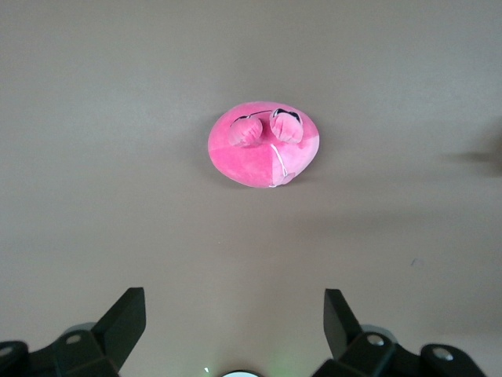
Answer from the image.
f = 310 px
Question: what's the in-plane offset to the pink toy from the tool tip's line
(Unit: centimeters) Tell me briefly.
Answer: You'd go 2.3 cm to the right and 10.9 cm up.

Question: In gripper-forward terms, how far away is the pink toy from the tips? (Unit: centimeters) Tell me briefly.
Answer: 31.1 cm ahead.

